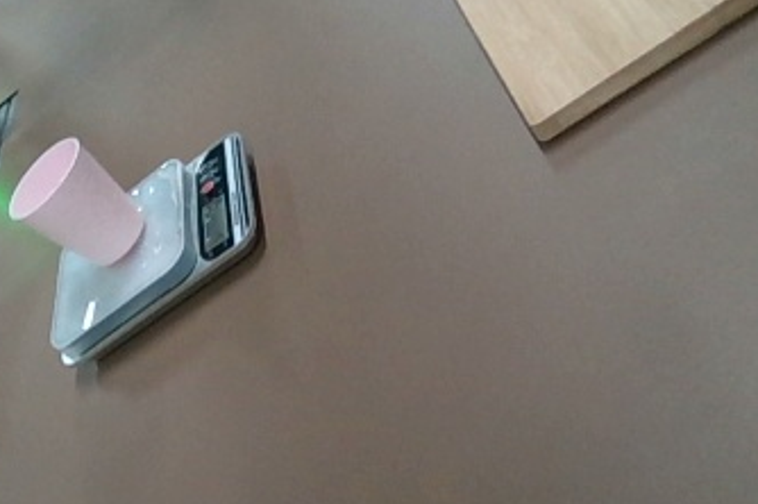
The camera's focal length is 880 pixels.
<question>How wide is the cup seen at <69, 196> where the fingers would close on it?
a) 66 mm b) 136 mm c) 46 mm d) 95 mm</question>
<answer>a) 66 mm</answer>
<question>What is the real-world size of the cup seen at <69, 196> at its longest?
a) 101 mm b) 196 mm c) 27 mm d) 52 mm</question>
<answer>a) 101 mm</answer>
